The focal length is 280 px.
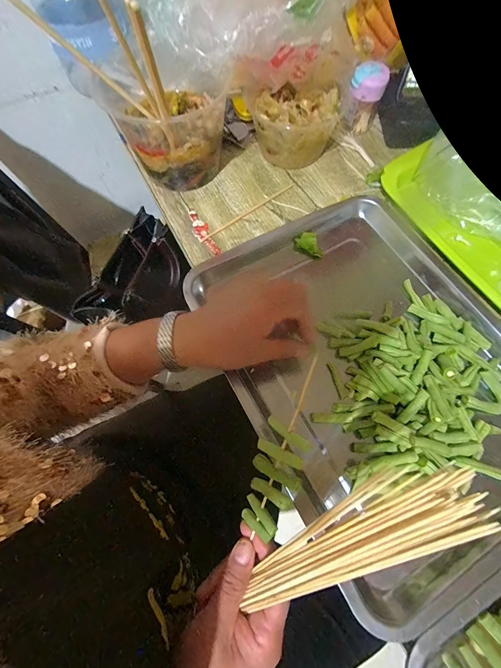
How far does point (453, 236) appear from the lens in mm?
362

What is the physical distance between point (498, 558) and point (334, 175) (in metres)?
0.469

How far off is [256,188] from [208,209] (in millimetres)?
81

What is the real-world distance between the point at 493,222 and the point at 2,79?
82.7cm

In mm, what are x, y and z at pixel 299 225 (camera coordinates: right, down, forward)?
(63, -140, 359)

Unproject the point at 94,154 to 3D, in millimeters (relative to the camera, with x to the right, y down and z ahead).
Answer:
(-385, -442, 685)

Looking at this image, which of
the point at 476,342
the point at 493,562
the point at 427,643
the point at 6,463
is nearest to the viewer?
the point at 6,463

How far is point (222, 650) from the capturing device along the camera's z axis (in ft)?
0.638

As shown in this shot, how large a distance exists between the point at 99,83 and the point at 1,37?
0.143m

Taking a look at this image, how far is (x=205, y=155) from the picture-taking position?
1.194ft

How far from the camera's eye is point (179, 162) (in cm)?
35.8

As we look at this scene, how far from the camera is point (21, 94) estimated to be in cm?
52.9

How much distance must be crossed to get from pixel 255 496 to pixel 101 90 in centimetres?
75.3

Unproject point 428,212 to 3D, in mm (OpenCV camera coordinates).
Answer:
(239, -163, 374)

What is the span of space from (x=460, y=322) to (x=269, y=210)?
0.277 m

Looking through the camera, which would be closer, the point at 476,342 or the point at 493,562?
the point at 493,562

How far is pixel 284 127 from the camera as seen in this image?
0.369m

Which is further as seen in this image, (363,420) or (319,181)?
(319,181)

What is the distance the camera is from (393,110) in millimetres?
419

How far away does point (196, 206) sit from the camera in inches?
15.69

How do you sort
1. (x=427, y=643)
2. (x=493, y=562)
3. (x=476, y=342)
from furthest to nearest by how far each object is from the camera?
(x=476, y=342), (x=493, y=562), (x=427, y=643)

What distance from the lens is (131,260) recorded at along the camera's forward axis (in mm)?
533

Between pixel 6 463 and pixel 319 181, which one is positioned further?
pixel 319 181
